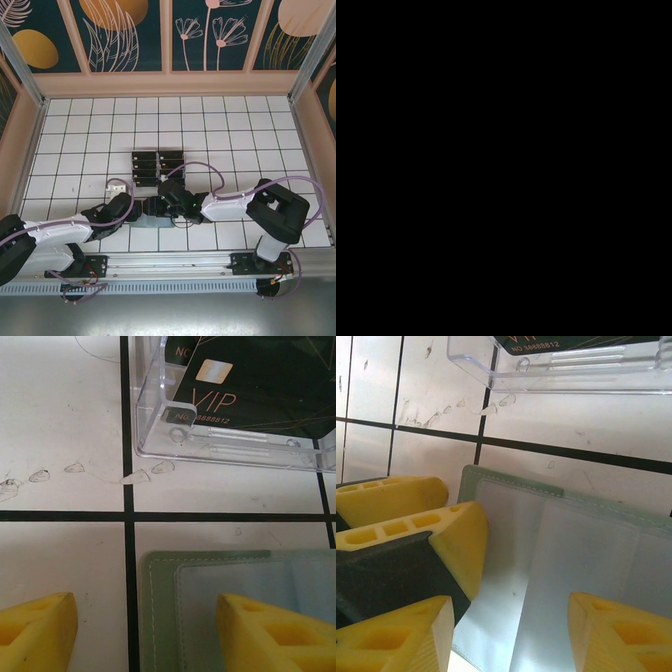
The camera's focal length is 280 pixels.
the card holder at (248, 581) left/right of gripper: Right.
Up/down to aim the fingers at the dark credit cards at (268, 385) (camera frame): Up.
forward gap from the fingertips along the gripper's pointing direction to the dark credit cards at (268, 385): 46 millimetres.
